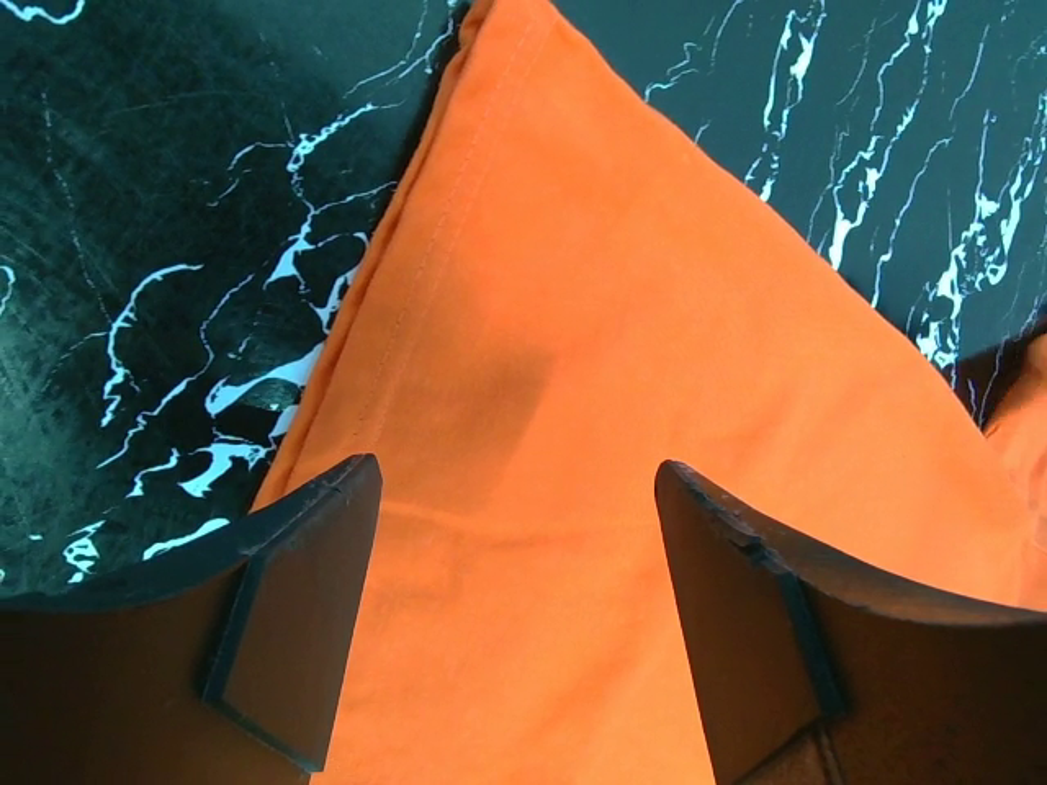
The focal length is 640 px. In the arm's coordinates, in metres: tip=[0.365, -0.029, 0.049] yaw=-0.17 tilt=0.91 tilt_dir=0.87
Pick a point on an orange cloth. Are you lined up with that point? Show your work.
Orange cloth: pixel (579, 309)
Where the gripper would land if it went straight down: (446, 452)
Offset right in the picture ≈ 0.046 m
Offset up in the picture ≈ 0.041 m
Picture right, in the arm's axes = (cos(yaw), sin(yaw)) = (cos(-0.17), sin(-0.17)) = (0.986, -0.169)
Picture up, in the arm's axes = (-sin(yaw), cos(yaw)) = (0.169, 0.986)
Move = offset right × picture right + offset up × picture up = 0.046 × (0.986, -0.169) + 0.041 × (0.169, 0.986) = (0.052, 0.033) m
New position = tip + move = (0.365, -0.029) + (0.052, 0.033) = (0.417, 0.004) m
Length of the move = √(0.052² + 0.033²) = 0.062 m
Lined up (within 0.02 m)? 0.062 ≥ 0.02, so no
